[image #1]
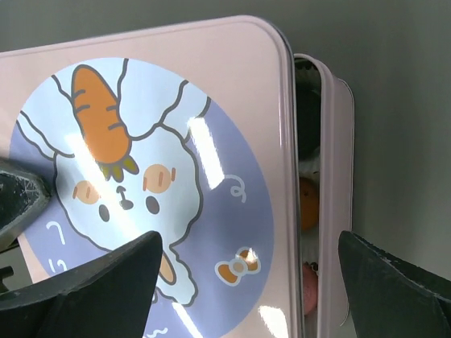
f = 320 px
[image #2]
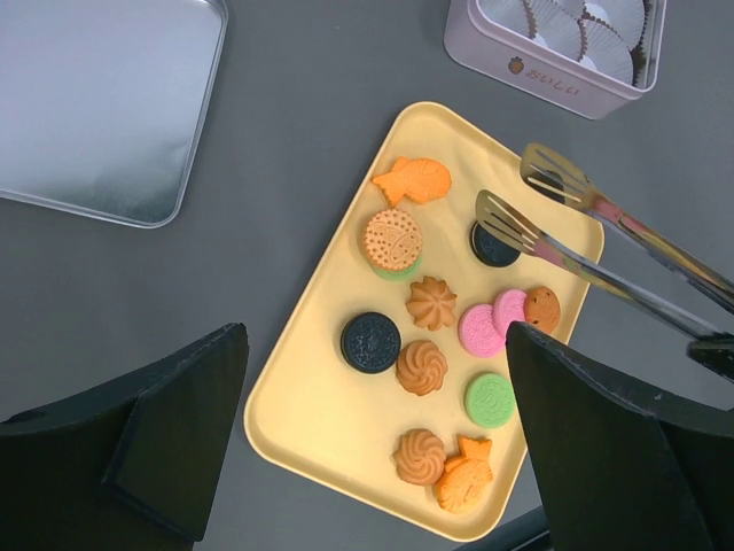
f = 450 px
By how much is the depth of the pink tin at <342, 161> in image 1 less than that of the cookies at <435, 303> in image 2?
171 mm
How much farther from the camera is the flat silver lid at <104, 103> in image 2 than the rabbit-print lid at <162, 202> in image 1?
152 mm
